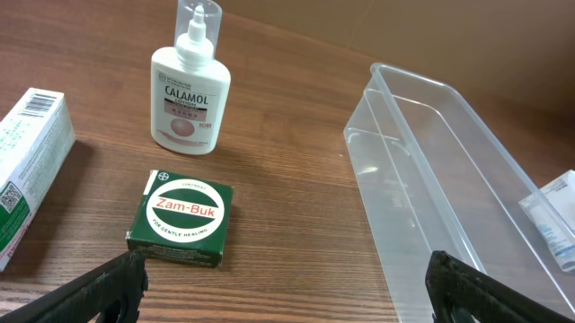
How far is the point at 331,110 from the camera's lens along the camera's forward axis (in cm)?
43.0

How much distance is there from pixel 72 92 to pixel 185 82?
154mm

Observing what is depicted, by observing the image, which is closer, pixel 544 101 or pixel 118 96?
pixel 118 96

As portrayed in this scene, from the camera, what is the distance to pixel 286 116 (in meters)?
0.385

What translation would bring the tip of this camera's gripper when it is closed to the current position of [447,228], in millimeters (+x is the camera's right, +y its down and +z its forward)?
(109, 11, 102)

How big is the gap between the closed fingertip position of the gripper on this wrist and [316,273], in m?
0.167

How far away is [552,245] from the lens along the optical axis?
0.258 meters

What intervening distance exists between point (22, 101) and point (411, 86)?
384 mm

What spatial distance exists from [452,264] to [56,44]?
43.2 cm

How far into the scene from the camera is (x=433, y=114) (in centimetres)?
39.2

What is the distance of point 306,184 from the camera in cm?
31.5

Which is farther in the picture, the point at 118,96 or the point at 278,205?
the point at 118,96

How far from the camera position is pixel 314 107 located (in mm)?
421

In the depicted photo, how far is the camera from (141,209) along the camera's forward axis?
0.682ft

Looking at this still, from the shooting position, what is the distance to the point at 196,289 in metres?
0.209

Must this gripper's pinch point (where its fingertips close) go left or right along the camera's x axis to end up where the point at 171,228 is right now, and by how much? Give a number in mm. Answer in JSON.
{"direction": "left", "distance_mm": 82}

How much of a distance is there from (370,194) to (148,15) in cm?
41.7

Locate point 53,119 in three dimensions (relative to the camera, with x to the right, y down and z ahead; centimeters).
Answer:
(-17.2, -3.1, 21.1)

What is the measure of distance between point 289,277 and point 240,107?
21.5 cm

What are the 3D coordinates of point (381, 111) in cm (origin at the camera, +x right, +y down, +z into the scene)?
(9.7, -5.3, 30.3)

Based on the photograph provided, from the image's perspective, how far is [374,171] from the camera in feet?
1.009

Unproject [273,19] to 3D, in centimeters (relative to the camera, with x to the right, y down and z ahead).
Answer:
(-2.9, -28.0, 56.9)

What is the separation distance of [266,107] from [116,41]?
0.687ft

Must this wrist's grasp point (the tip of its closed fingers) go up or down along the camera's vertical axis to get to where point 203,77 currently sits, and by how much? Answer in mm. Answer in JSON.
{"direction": "up", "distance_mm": 98}

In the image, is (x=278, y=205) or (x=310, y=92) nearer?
(x=278, y=205)

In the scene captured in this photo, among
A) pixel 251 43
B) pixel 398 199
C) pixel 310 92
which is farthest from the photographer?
pixel 251 43

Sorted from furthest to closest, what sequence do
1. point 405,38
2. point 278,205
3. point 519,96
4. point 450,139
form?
point 519,96 > point 405,38 > point 450,139 > point 278,205
